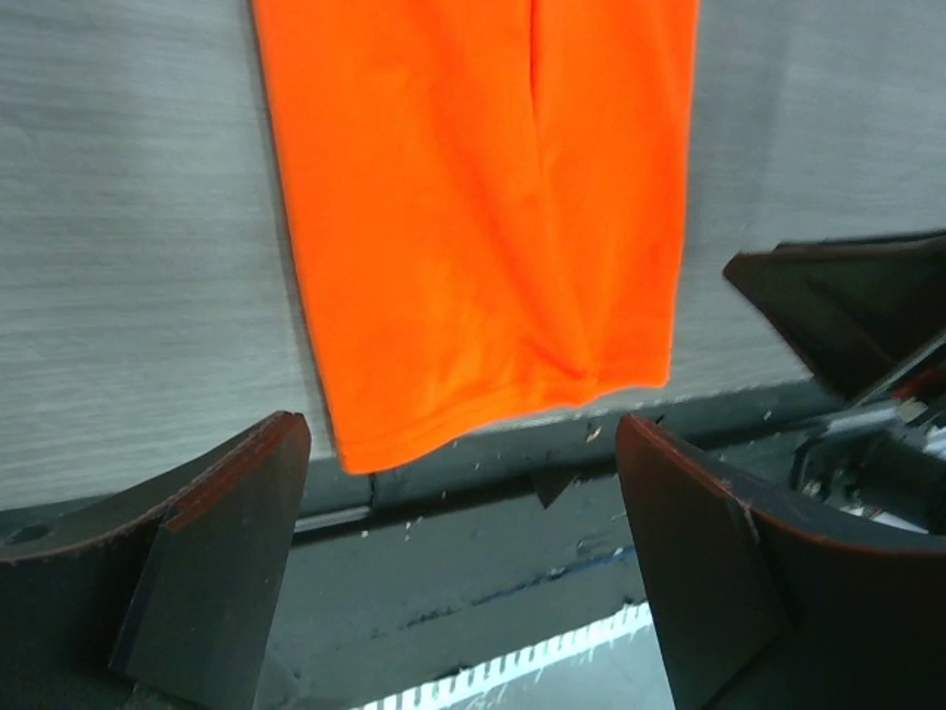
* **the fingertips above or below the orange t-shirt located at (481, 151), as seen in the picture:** below
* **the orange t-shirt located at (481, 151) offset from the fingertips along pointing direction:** 13cm
